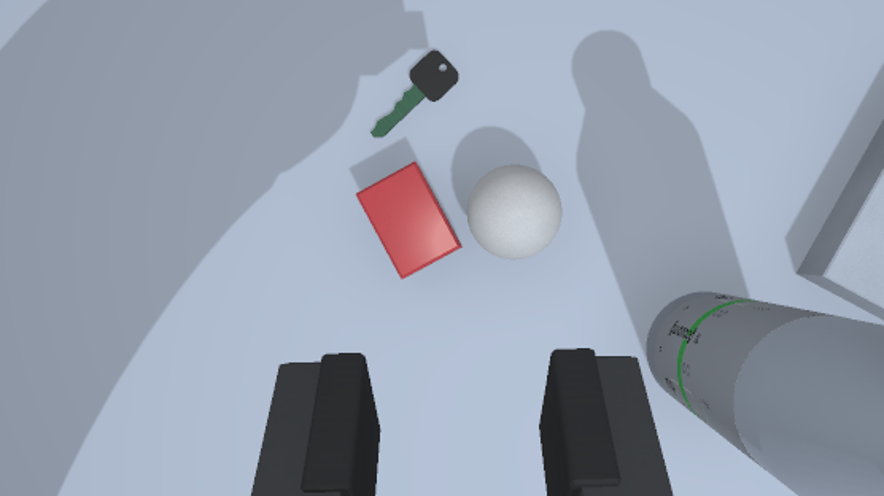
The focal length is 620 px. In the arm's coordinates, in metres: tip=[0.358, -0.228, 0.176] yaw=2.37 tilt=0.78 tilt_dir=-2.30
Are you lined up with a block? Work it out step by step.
Block: at (409, 220)
Where the gripper would land if lowered vertically: (473, 301)
Offset right in the image ≈ -0.028 m
Offset up in the image ≈ 0.039 m
Image right, in the arm's axes = (cos(yaw), sin(yaw)) = (cos(2.37), sin(2.37)) = (-0.717, 0.697)
Image up, in the arm's axes = (-sin(yaw), cos(yaw)) = (-0.697, -0.717)
Move = offset right × image right + offset up × image up = -0.028 × (-0.717, 0.697) + 0.039 × (-0.697, -0.717) = (-0.007, -0.047) m
New position = tip + move = (0.358, -0.228) + (-0.007, -0.047) = (0.351, -0.275) m
Length of the move = √((-0.007)² + (-0.047)²) = 0.048 m
Lined up (within 0.02 m)? 0.048 ≥ 0.02, so no
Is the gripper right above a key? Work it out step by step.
Key: at (422, 88)
Where the gripper would land if lowered vertically: (473, 301)
Offset right in the image ≈ -0.023 m
Offset up in the image ≈ 0.104 m
Image right, in the arm's axes = (cos(yaw), sin(yaw)) = (cos(2.37), sin(2.37)) = (-0.717, 0.697)
Image up, in the arm's axes = (-sin(yaw), cos(yaw)) = (-0.697, -0.717)
Move = offset right × image right + offset up × image up = -0.023 × (-0.717, 0.697) + 0.104 × (-0.697, -0.717) = (-0.056, -0.091) m
New position = tip + move = (0.358, -0.228) + (-0.056, -0.091) = (0.302, -0.319) m
Length of the move = √((-0.056)² + (-0.091)²) = 0.107 m
Lined up (within 0.02 m)? 0.107 ≥ 0.02, so no
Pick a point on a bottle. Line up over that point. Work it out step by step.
Bottle: at (821, 403)
Where the gripper would land if lowered vertically: (473, 301)
Offset right in the image ≈ 0.092 m
Offset up in the image ≈ -0.016 m
Image right, in the arm's axes = (cos(yaw), sin(yaw)) = (cos(2.37), sin(2.37)) = (-0.717, 0.697)
Image up, in the arm's axes = (-sin(yaw), cos(yaw)) = (-0.697, -0.717)
Move = offset right × image right + offset up × image up = 0.092 × (-0.717, 0.697) + (-0.016) × (-0.697, -0.717) = (-0.055, 0.076) m
New position = tip + move = (0.358, -0.228) + (-0.055, 0.076) = (0.303, -0.152) m
Length of the move = √((-0.055)² + 0.076²) = 0.094 m
Lined up before moving (within 0.02 m)? 0.094 ≥ 0.02, so no
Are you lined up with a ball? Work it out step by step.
Ball: at (514, 212)
Where the gripper would land if lowered vertically: (473, 301)
Offset right in the image ≈ 0.019 m
Offset up in the image ≈ 0.041 m
Image right, in the arm's axes = (cos(yaw), sin(yaw)) = (cos(2.37), sin(2.37)) = (-0.717, 0.697)
Image up, in the arm's axes = (-sin(yaw), cos(yaw)) = (-0.697, -0.717)
Move = offset right × image right + offset up × image up = 0.019 × (-0.717, 0.697) + 0.041 × (-0.697, -0.717) = (-0.042, -0.016) m
New position = tip + move = (0.358, -0.228) + (-0.042, -0.016) = (0.316, -0.244) m
Length of the move = √((-0.042)² + (-0.016)²) = 0.045 m
Lined up (within 0.02 m)? 0.045 ≥ 0.02, so no
